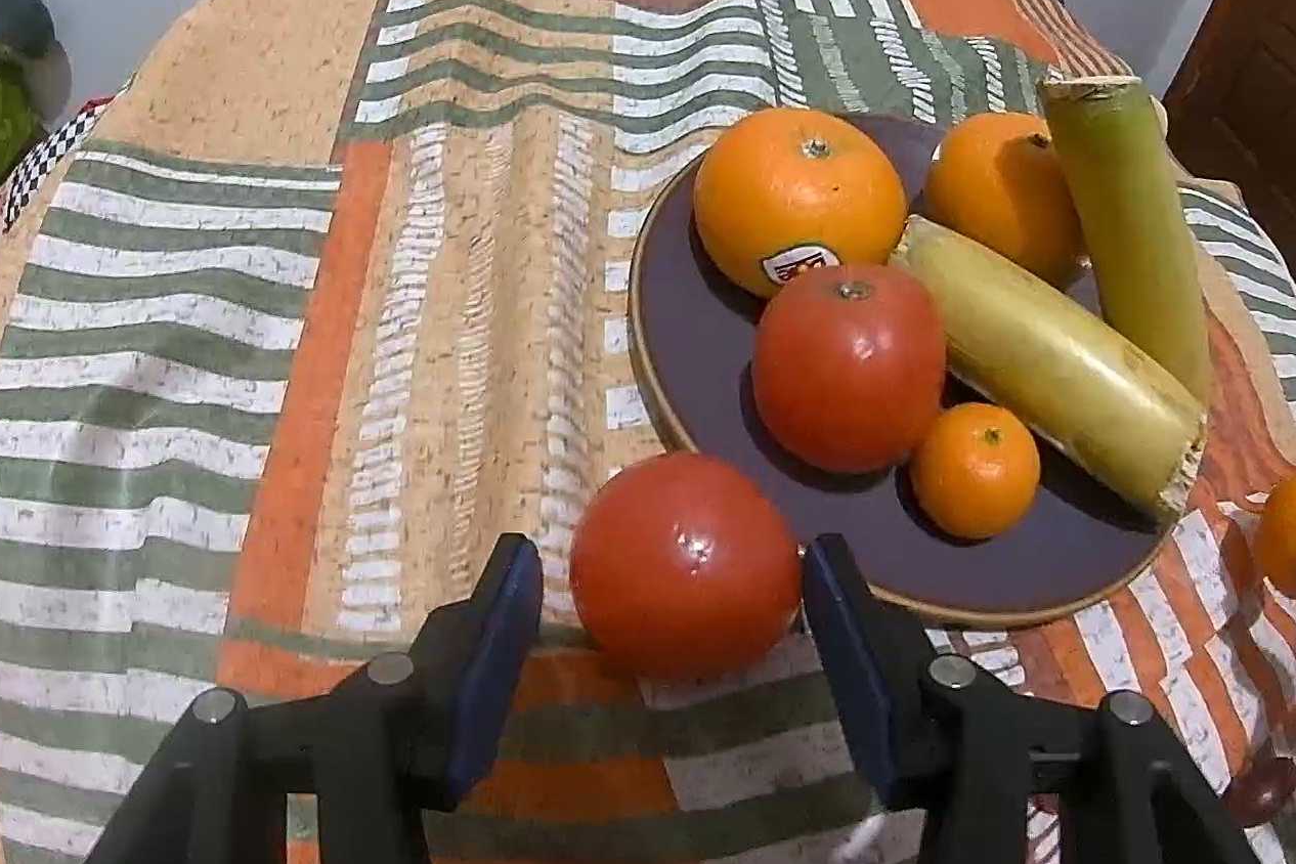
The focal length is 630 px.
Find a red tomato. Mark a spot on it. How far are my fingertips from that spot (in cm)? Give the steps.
Where the fingertips would meet: pixel (674, 552), depth ≈ 13.1 cm
Red tomato: pixel (685, 564), depth ≈ 10.7 cm
Forward = object depth - fingertip depth = 10.7 - 13.1 = -2.4 cm
Right of the fingertips ≈ 0.2 cm
Down from the fingertips ≈ -0.4 cm
Distance = √(forward² + right² + down²) = √((-2.4)² + 0.2² + (-0.4)²) = 2.4 cm
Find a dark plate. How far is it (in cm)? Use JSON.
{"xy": [695, 385], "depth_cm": 15.9}
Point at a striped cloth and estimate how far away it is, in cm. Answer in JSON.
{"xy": [265, 344], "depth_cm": 17.2}
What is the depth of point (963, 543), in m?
0.14
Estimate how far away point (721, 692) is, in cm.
12.5
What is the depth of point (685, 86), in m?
0.25
